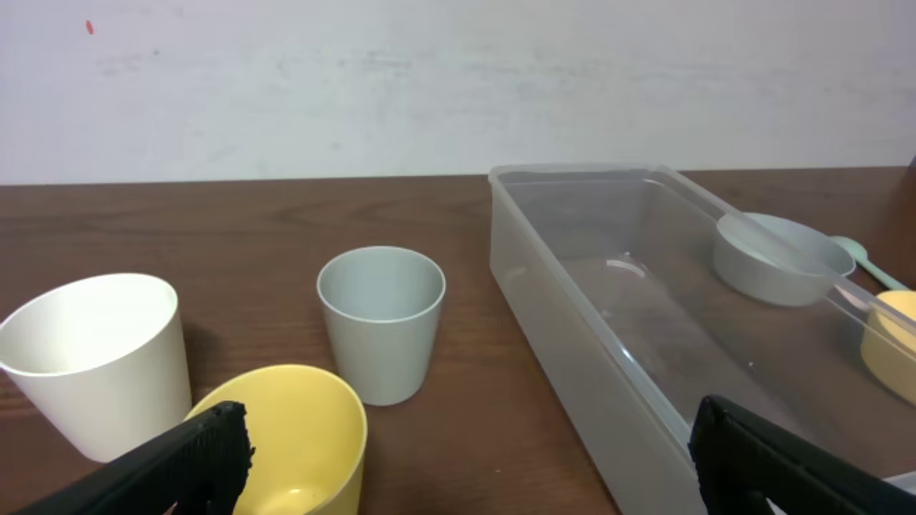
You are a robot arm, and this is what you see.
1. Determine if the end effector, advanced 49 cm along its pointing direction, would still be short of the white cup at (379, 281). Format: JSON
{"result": false}
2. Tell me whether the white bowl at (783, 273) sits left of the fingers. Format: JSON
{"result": false}
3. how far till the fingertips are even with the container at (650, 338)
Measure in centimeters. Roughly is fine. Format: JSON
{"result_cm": 24}
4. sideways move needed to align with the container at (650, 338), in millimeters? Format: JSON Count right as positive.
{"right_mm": 156}
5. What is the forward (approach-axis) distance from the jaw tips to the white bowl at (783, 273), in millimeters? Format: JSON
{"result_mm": 214}
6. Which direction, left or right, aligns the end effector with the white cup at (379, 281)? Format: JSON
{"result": "left"}
